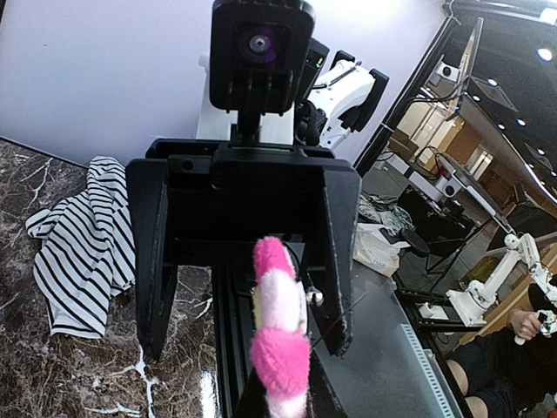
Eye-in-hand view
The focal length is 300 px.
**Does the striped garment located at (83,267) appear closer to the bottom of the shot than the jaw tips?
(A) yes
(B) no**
B

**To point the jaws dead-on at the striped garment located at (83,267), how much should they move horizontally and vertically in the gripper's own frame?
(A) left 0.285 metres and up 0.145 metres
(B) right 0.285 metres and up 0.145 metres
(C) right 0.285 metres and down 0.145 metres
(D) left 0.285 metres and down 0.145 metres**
D

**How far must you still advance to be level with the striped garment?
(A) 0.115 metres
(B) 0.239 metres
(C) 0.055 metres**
B

